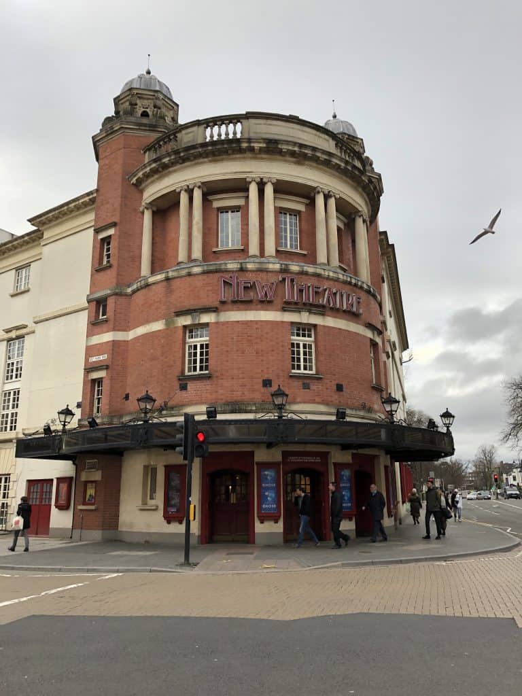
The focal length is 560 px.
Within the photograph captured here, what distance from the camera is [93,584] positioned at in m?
11.7

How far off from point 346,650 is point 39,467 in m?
21.5

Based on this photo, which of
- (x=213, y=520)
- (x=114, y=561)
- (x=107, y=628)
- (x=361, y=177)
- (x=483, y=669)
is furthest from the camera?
(x=361, y=177)

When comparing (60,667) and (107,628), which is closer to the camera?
(60,667)

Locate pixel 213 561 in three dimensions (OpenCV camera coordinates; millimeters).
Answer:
(-1256, 5601, 14688)

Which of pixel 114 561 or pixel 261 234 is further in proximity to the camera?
pixel 261 234

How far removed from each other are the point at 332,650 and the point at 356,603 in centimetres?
287

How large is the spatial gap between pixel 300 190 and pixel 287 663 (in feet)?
62.6

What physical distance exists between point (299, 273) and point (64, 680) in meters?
16.5

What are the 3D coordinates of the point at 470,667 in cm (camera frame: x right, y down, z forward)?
(208, 318, 557)

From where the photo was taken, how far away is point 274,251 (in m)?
20.8

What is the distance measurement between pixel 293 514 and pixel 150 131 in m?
17.4

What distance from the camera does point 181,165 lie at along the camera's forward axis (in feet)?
72.3

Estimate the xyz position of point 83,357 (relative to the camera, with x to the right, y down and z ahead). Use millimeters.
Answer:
(-7591, 423, 24031)

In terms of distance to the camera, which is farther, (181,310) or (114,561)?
(181,310)

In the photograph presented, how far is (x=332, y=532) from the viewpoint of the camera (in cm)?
1875

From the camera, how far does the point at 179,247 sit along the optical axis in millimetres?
21391

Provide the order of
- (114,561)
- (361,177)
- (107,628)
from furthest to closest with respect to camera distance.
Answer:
(361,177), (114,561), (107,628)

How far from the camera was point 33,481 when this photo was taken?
24891mm

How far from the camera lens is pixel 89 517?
69.8 feet

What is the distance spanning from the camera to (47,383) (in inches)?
1008

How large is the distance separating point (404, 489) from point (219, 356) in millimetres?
27443

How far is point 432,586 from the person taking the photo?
1043 cm
